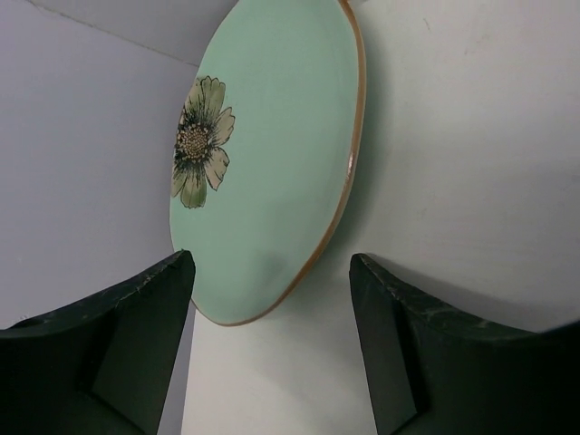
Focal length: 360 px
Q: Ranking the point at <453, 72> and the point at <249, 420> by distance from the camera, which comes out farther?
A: point at <249, 420>
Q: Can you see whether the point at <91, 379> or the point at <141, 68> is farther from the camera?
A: point at <141, 68>
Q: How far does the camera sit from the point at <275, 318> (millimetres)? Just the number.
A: 192
